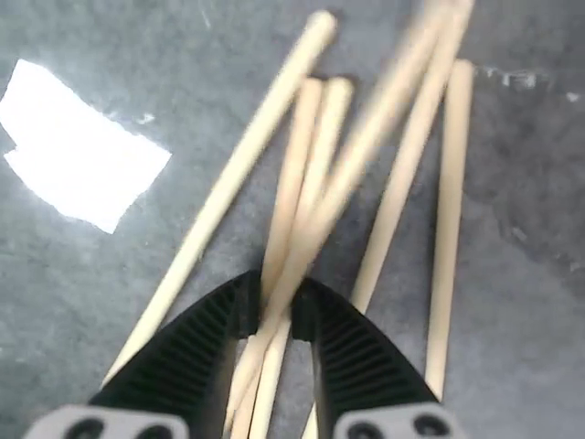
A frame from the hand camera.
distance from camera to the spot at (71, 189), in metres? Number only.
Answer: 0.107
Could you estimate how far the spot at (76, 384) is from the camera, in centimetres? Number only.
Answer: 13.1
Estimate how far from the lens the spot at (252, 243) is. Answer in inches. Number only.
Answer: 4.4
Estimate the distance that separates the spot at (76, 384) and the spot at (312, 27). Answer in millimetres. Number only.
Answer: 126
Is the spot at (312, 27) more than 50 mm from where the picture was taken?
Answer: Yes.
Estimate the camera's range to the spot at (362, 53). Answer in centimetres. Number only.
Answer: 9.5
